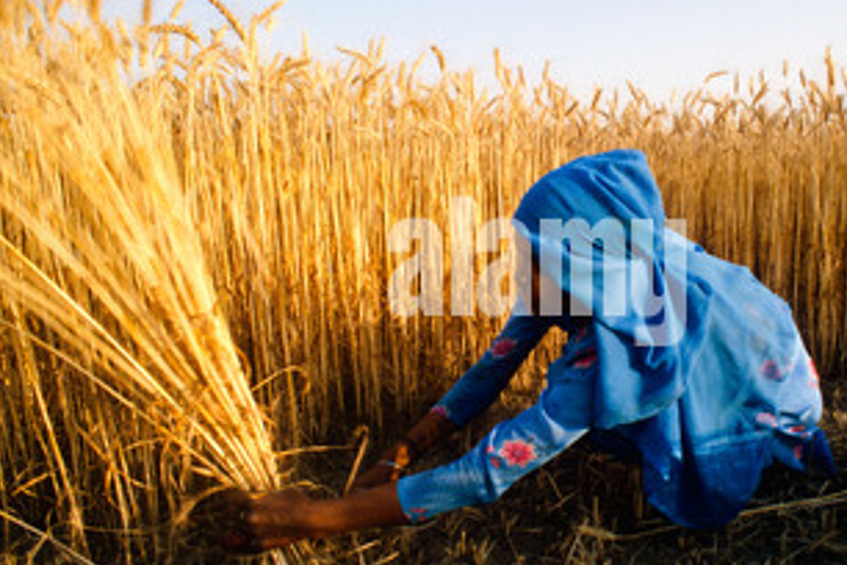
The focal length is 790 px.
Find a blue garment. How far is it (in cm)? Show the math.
Pixel: (638, 358)
Endpoints: (516, 308), (831, 458)
Size in pixels = √((831 − 516)² + (458 − 308)²) = 349 px
True size ≈ 62.0 cm
Distance = focal length × true size ÷ size in pixels = 790 × 62.0 ÷ 349 = 140.3 cm
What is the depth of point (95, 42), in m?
1.262
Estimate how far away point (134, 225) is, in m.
1.204
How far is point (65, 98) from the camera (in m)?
1.224
